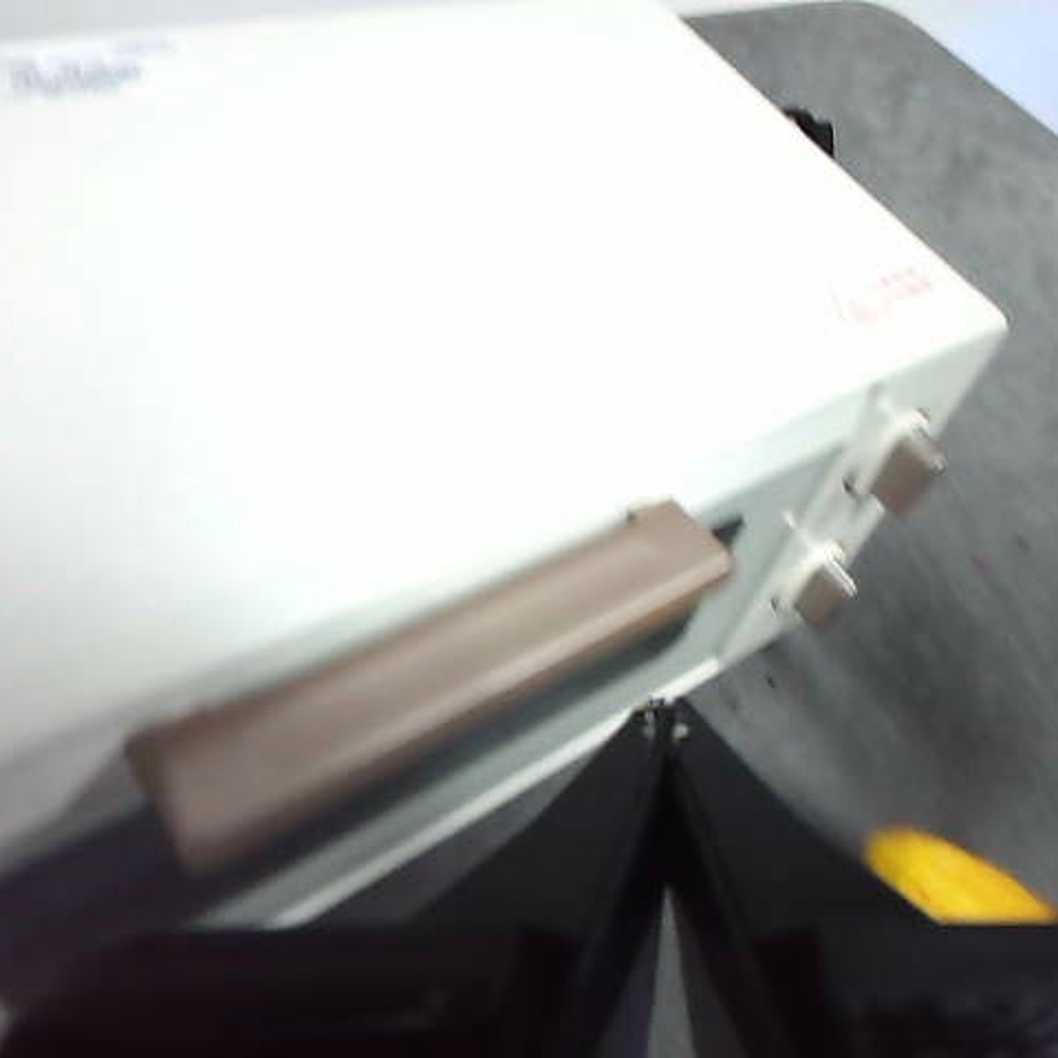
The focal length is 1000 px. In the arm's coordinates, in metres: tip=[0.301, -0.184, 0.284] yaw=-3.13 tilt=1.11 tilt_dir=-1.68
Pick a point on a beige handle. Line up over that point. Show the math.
Beige handle: at (239, 772)
Going straight down, the gripper lands at: (580, 965)
Gap right in the image ~ -0.066 m
Gap up in the image ~ 0.033 m
Image right, in the arm's axes = (cos(yaw), sin(yaw)) = (cos(-3.13), sin(-3.13)) = (-1.000, -0.012)
Image up, in the arm's axes = (-sin(yaw), cos(yaw)) = (0.012, -1.000)
Move = gap right * image right + gap up * image up = -0.066 * (-1.000, -0.012) + 0.033 * (0.012, -1.000) = (0.066, -0.032) m
Target = tip + move = (0.301, -0.184) + (0.066, -0.032) = (0.367, -0.216) m
Distance to move = sqrt(0.066**2 + (-0.032)**2) = 0.073 m
Lined up to begin with (within 0.02 m)? 0.073 >= 0.02, so no
